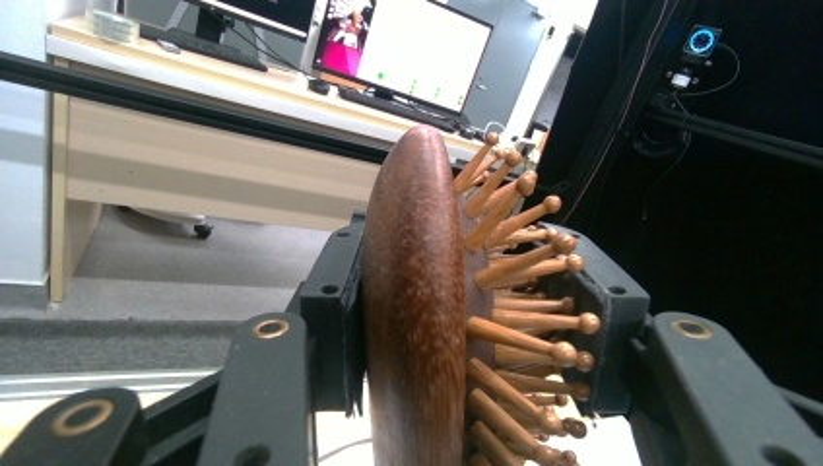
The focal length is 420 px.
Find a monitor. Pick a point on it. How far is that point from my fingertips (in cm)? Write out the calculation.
Where the fingertips would meet: pixel (448, 261), depth ≈ 11.4 cm
Monitor: pixel (404, 47), depth ≈ 153.9 cm
Ahead = object depth − fingertip depth = 153.9 − 11.4 = 142.5 cm
Right of the fingertips ≈ -3.8 cm
Down from the fingertips ≈ -68.8 cm
Total distance = √(ahead² + right² + down²) = √(142.5² + (-3.8)² + (-68.8)²) = 158.3 cm
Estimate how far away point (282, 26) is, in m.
1.41
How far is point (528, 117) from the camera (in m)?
5.00
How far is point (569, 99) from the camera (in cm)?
120.7
